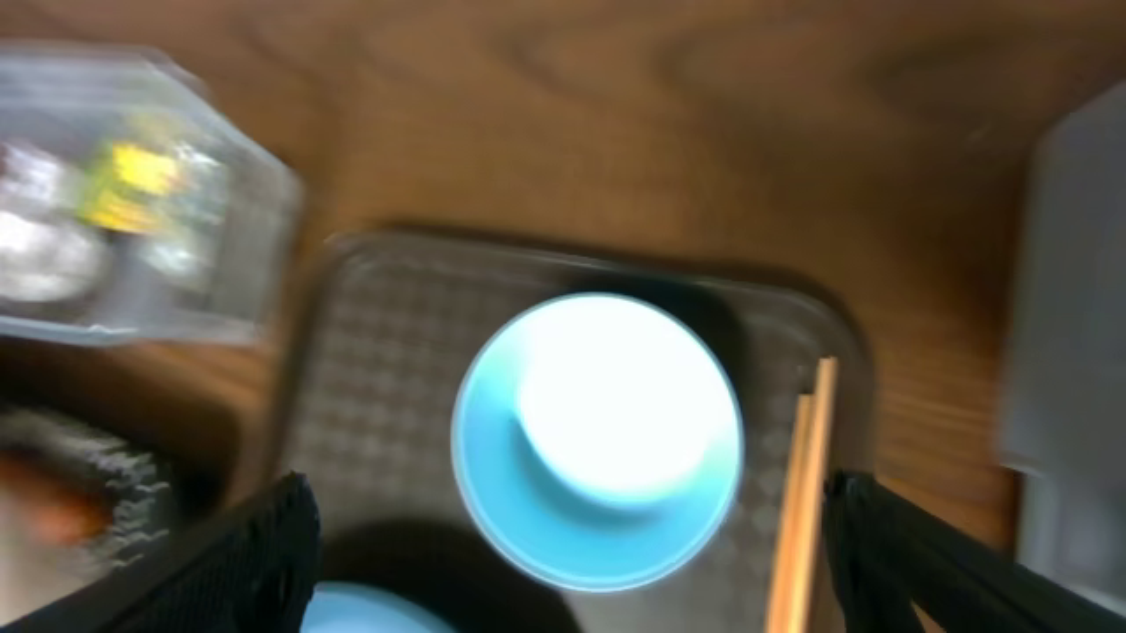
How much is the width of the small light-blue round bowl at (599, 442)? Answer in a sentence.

Side to side, the width of the small light-blue round bowl at (599, 442) is about 12.3 cm.

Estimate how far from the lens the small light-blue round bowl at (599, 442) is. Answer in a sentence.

The estimated depth of the small light-blue round bowl at (599, 442) from the camera is 27.8 cm.

